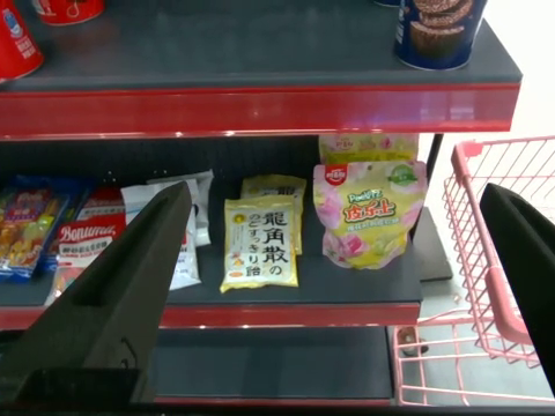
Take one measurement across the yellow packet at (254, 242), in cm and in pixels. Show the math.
Real size ≈ 12.0 cm
Edges: (226, 244), (292, 241)
Size in pixels = √((292 − 226)² + (244 − 241)²) = 66 px
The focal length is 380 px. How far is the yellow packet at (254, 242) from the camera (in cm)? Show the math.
Depth = focal length × real size ÷ size in pixels = 380 × 12.0 ÷ 66 = 69.1 cm
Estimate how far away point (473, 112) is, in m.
0.309
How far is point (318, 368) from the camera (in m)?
1.000
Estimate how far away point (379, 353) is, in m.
1.027
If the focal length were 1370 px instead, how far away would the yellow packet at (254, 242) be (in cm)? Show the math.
Depth = focal length × real size ÷ size in pixels = 1370 × 12.0 ÷ 66 = 249.1 cm
